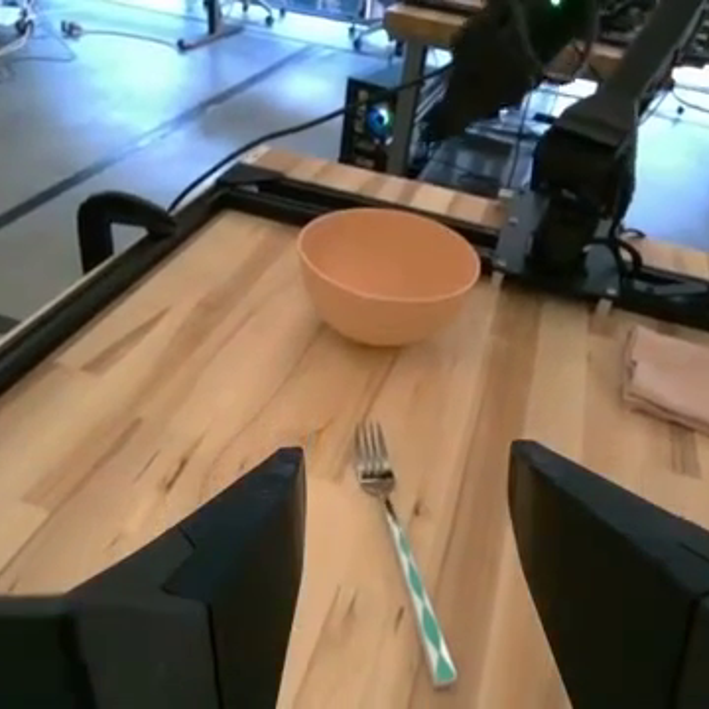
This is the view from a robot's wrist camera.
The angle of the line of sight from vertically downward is 52°.
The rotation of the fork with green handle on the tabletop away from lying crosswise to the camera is 78°.
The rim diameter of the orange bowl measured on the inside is 0.138 m.
